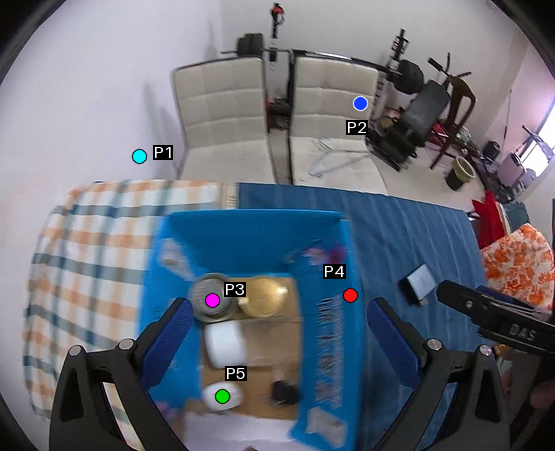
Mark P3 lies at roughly 27 centimetres from the camera.
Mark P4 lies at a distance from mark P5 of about 23 centimetres.
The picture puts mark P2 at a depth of 81 centimetres.
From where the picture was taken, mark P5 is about 23 centimetres away.
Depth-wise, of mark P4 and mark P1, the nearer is mark P4.
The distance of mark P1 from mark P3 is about 84 centimetres.
